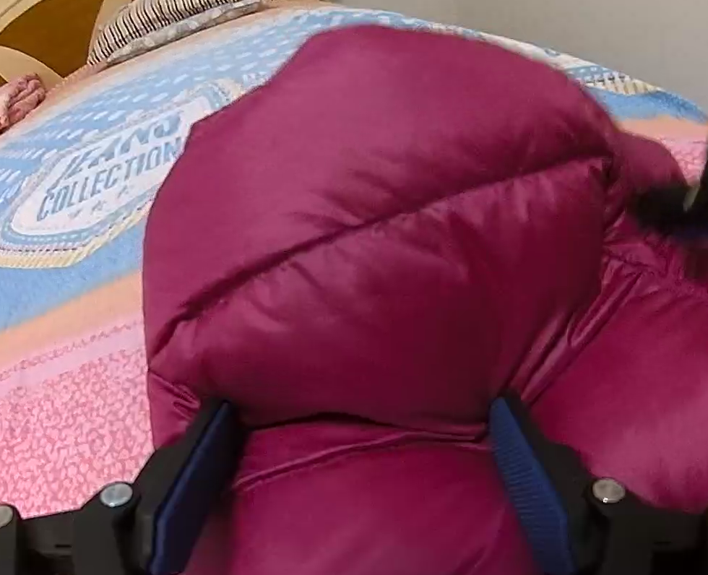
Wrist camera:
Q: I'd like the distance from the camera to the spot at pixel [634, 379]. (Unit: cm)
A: 10.3 cm
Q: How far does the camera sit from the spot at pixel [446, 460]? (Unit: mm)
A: 104 mm
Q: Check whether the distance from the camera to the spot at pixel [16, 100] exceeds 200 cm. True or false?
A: false
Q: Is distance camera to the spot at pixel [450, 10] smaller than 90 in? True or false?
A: true
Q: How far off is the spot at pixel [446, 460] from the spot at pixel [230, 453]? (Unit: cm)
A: 5.5 cm
